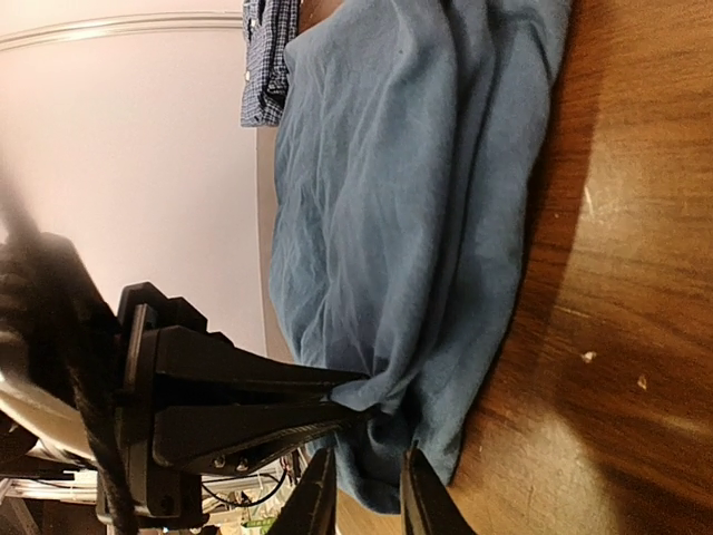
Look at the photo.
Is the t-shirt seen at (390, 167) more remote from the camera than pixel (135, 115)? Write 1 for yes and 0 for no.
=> 0
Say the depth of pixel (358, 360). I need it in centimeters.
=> 14.6 cm
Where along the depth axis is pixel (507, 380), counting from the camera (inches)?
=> 4.1 in
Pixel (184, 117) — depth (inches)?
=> 25.5 in
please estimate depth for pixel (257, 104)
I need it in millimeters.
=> 351 mm
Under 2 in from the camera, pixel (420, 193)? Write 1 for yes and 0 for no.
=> 0
